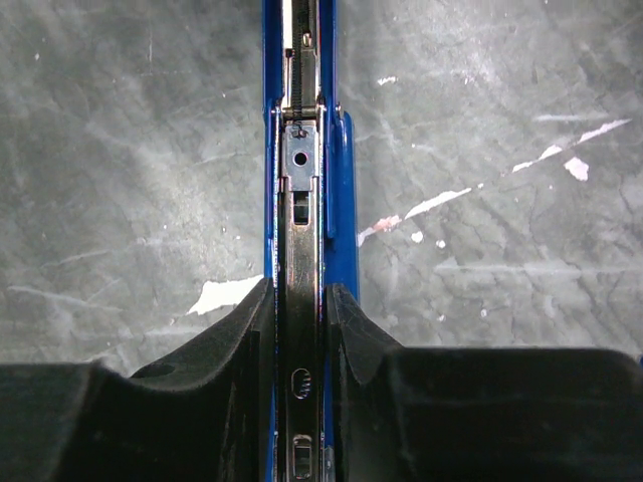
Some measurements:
Question: Where along the depth axis is the spot at pixel (20, 191), counting from the camera?
Answer: around 18.2 cm

Question: Where along the depth axis is the spot at pixel (8, 73), counting from the camera?
Answer: around 18.3 cm

Question: Where along the depth axis is the spot at pixel (567, 188), counting from the camera?
Answer: around 15.2 cm

